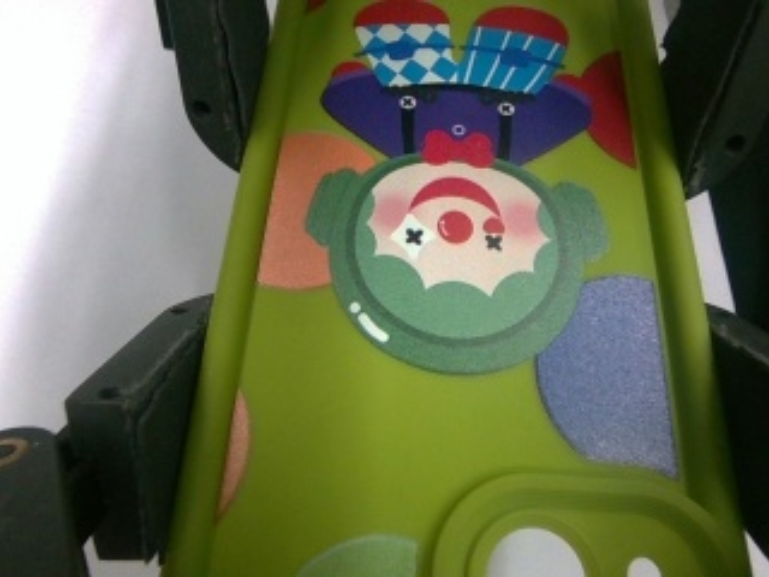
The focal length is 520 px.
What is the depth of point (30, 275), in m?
0.156
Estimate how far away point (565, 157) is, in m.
0.085
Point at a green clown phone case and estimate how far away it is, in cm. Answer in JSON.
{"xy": [455, 426], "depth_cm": 6.8}
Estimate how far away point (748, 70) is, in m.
0.071
